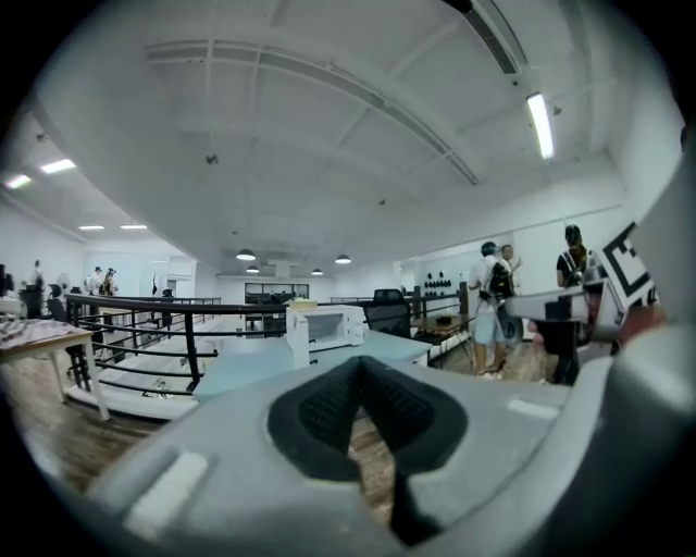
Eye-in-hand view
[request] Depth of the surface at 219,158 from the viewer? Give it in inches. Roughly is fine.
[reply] The surface at 219,158 is at a depth of 82 in.
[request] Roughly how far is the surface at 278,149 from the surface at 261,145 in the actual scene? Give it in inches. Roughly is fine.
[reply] In the real scene, the surface at 278,149 and the surface at 261,145 are separated by 13 in, point to point.
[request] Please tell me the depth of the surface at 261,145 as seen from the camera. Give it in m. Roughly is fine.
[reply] The distance from the camera to the surface at 261,145 is 2.19 m.
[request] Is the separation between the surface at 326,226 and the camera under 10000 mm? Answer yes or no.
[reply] yes
